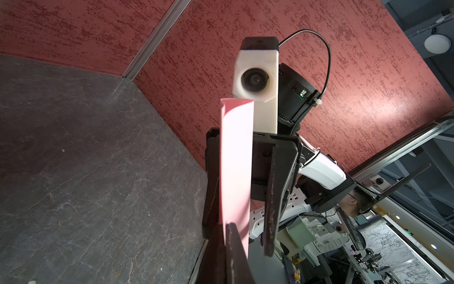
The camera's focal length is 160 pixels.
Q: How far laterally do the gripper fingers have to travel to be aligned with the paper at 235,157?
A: 0.5 centimeters right
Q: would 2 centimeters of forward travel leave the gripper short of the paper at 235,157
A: Nope
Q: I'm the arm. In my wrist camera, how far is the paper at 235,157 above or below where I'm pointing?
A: 4.3 centimeters up
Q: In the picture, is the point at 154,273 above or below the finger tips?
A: Below
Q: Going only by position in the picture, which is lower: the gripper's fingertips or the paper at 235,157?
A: The gripper's fingertips
